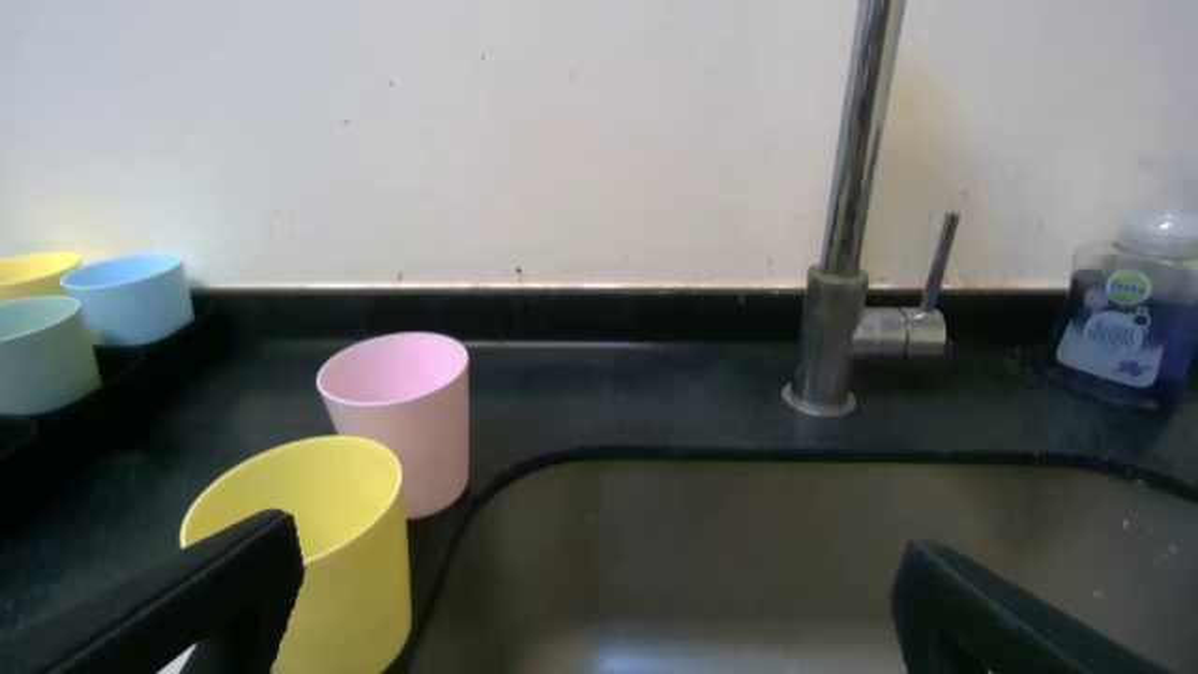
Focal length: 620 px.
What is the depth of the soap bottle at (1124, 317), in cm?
43.5
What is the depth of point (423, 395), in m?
0.29
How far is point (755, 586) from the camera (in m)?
0.42
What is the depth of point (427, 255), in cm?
51.4
